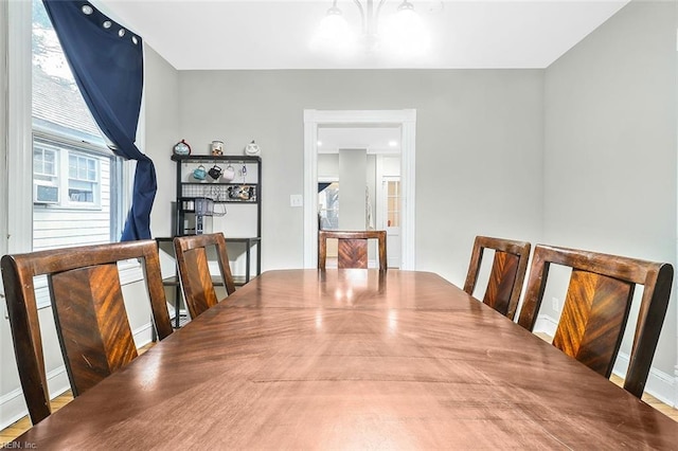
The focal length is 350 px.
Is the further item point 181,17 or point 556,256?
point 181,17

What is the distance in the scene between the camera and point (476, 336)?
0.88 m

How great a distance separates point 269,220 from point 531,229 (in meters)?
2.49

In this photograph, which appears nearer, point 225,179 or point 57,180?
point 57,180

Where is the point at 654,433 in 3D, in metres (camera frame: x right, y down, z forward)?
(0.42, 0.28, 0.47)

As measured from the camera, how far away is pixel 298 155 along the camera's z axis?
332 cm

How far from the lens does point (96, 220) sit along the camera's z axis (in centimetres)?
241

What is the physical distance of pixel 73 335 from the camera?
29.5 inches

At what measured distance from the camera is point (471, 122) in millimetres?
3297

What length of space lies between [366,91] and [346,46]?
0.61 meters

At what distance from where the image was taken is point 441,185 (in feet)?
10.9

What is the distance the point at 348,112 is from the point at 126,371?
3.01m

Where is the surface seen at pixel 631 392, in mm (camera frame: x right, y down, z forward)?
(566, 323, 676)

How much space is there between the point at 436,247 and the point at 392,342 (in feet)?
8.57

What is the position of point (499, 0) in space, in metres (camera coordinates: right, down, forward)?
(1.04, -1.47, 2.28)

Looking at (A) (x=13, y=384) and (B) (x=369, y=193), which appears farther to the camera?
(B) (x=369, y=193)

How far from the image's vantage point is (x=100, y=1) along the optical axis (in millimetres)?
2301

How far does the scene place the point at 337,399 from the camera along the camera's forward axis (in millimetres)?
558

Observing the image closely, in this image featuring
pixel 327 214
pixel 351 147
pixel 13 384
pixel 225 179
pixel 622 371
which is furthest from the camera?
pixel 327 214

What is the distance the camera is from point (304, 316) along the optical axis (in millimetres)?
1062

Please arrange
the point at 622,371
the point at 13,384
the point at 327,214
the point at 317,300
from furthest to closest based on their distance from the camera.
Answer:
the point at 327,214 → the point at 622,371 → the point at 13,384 → the point at 317,300

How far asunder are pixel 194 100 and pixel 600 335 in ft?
11.6

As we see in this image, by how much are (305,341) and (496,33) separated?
2828 mm
